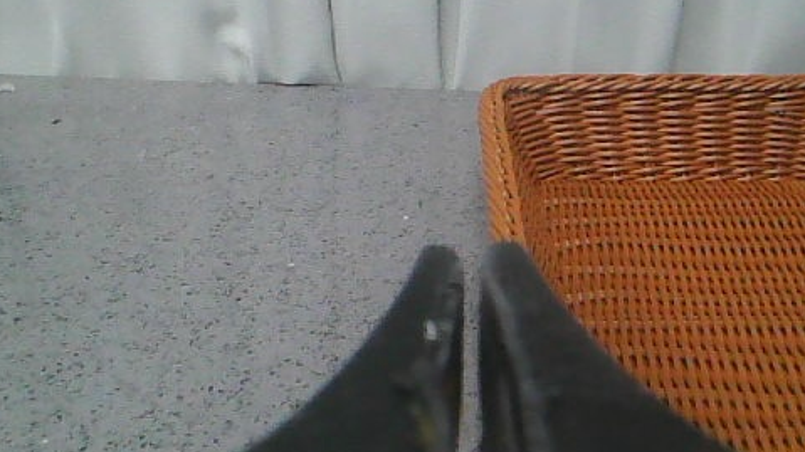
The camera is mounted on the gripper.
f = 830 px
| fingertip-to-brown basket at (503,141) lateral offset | 0.8 inches right |
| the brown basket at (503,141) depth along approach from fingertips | 11.1 inches |
